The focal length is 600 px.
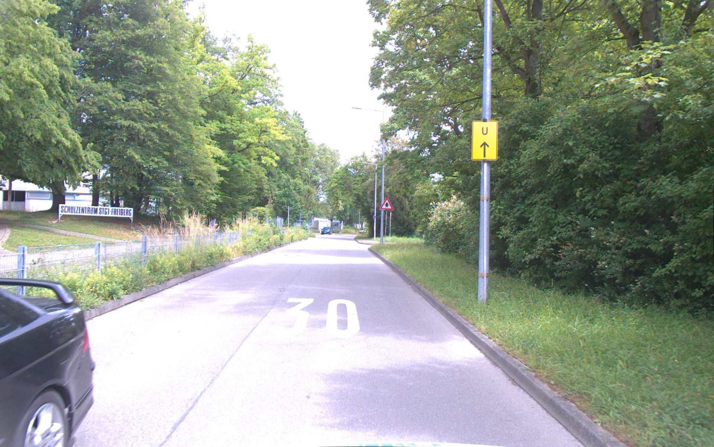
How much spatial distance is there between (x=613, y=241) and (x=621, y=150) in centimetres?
146

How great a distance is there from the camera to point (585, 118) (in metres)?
9.43

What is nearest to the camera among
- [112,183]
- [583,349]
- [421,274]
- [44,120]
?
[583,349]

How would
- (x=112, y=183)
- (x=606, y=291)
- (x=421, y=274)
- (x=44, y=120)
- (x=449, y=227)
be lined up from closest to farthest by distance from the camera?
(x=606, y=291)
(x=421, y=274)
(x=449, y=227)
(x=44, y=120)
(x=112, y=183)

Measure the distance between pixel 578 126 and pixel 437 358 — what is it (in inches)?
195

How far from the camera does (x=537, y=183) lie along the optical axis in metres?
11.0

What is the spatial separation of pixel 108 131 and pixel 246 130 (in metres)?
14.7

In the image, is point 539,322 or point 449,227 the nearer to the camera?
point 539,322

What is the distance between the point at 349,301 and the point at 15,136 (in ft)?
69.2

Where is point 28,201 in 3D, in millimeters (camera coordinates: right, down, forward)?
(-39711, -2073, 71240)

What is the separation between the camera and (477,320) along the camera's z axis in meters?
8.49

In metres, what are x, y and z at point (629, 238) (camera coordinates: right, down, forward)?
(4.01, 0.26, 9.01)

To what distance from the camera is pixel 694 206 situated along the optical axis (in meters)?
8.33

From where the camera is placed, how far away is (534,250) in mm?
11402

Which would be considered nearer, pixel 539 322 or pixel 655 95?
pixel 539 322

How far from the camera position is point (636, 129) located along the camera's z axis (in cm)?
1075

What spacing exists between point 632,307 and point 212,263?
12606 millimetres

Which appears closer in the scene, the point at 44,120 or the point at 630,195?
the point at 630,195

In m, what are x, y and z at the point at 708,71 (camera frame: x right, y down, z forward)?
(4.38, -1.79, 7.61)

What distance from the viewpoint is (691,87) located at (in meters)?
7.64

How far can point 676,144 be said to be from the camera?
8.61m

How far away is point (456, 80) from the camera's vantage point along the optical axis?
17136 millimetres

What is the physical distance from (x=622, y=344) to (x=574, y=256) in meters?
3.80
